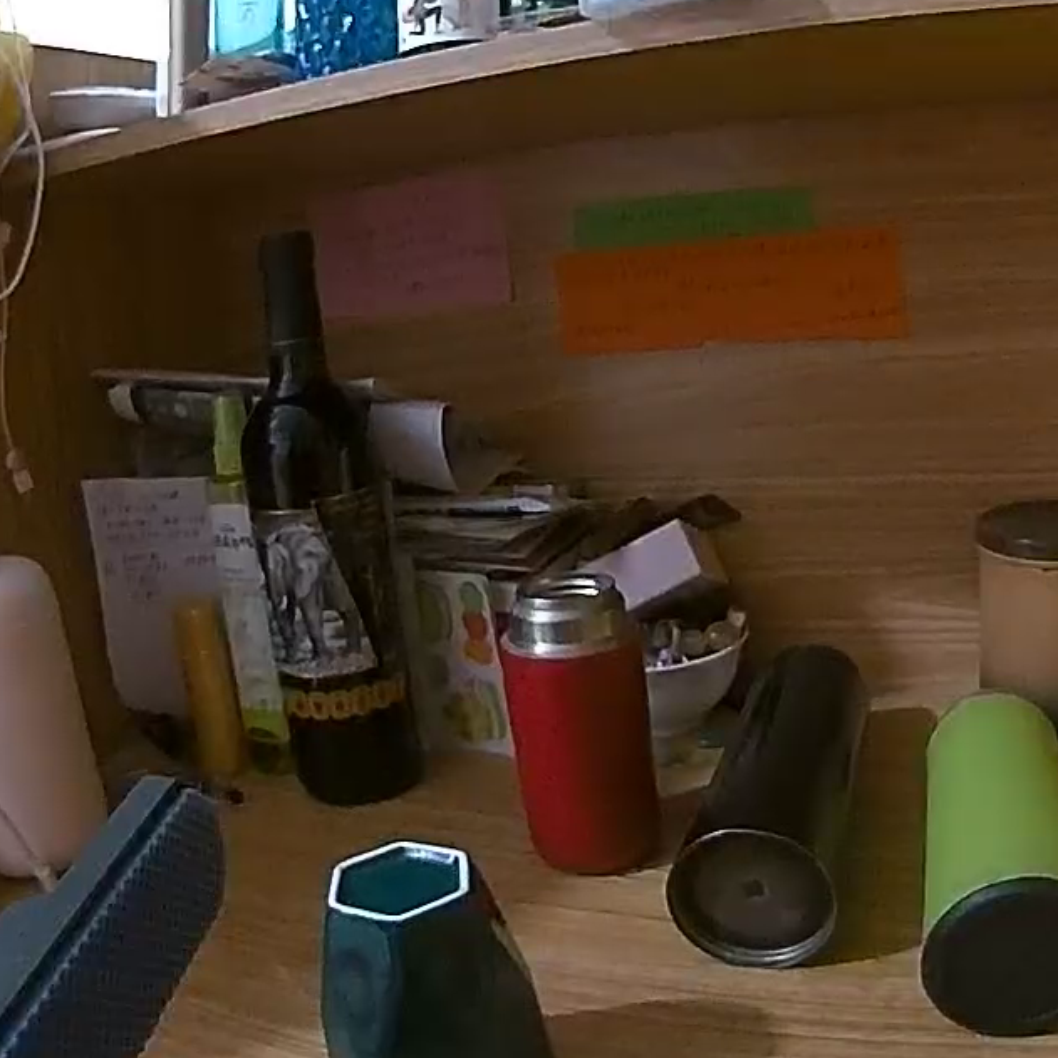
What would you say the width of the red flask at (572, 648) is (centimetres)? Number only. 5.8
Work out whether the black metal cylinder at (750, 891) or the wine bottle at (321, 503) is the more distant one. wine bottle
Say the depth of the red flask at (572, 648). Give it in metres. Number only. 0.422
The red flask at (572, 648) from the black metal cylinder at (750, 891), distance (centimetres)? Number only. 12.3
